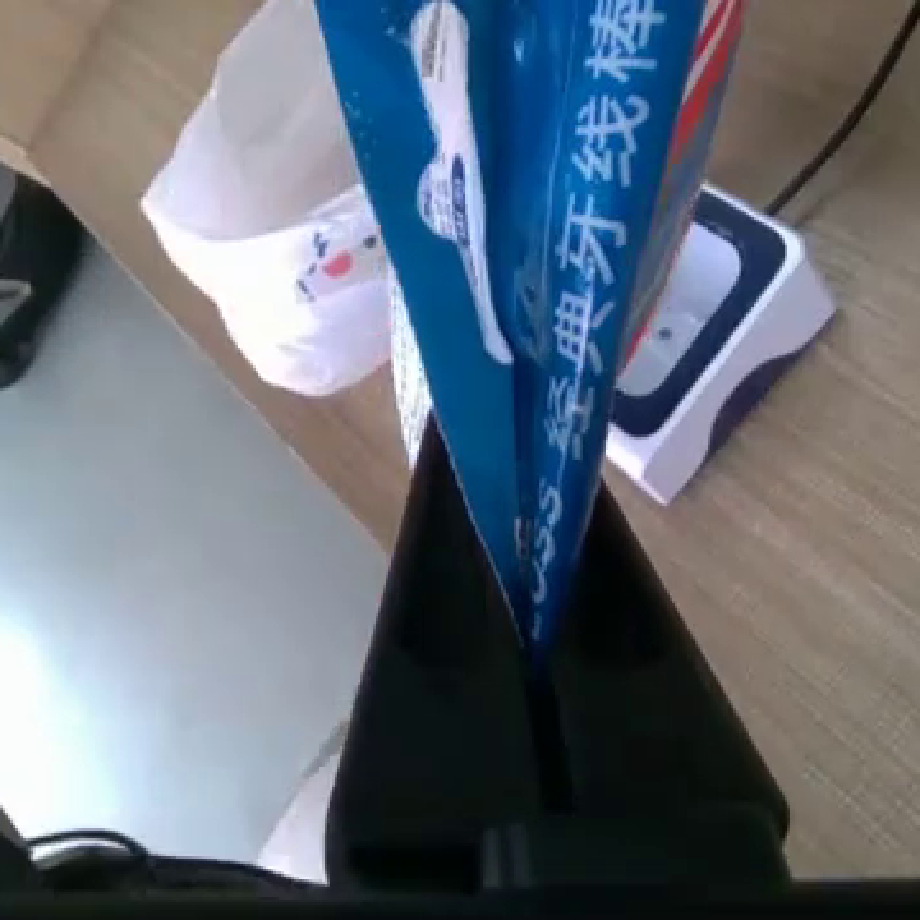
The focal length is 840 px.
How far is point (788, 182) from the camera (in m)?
0.350
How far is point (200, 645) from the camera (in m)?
1.518
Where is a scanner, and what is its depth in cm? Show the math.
Pixel: (706, 346)
Edge pixels: (648, 493), (782, 226)
Size in the image = sqrt((782 - 648)^2 + (493 - 226)^2) = 299 px
Physical size: about 10.8 cm
Distance = focal length * physical size / size in the image = 840 * 10.8 / 299 = 30.3 cm
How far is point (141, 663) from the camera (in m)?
1.581
